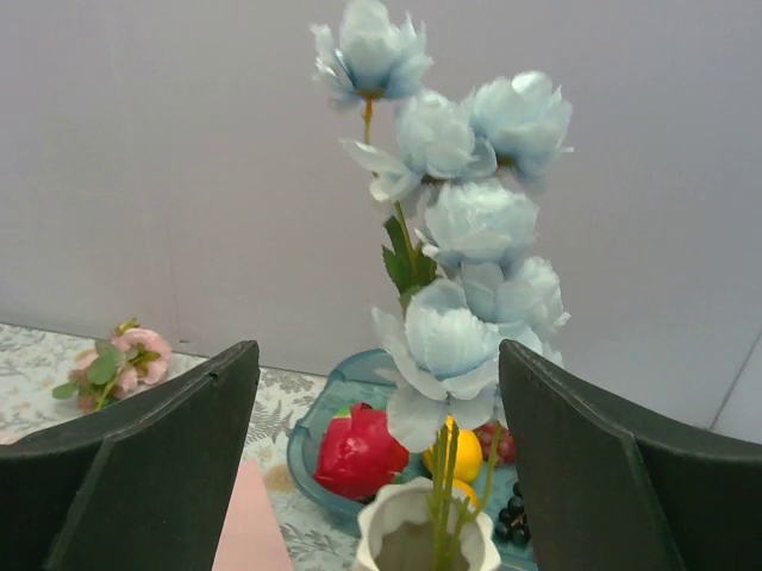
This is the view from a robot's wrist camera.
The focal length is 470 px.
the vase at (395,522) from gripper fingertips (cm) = 15.2
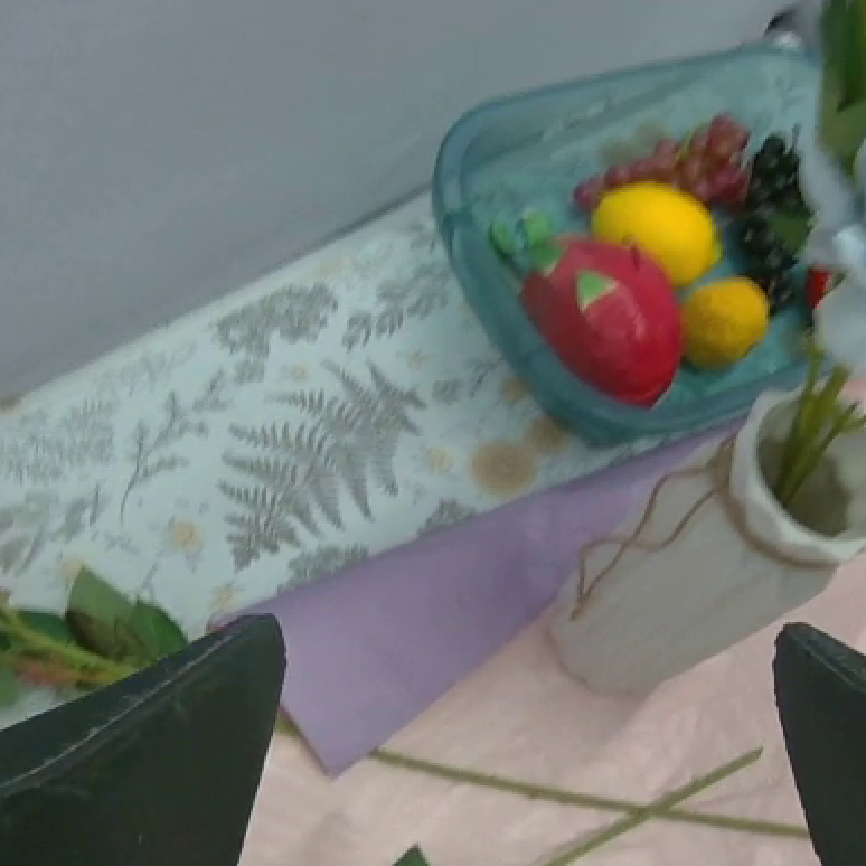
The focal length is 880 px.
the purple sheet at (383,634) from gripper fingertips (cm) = 33.6
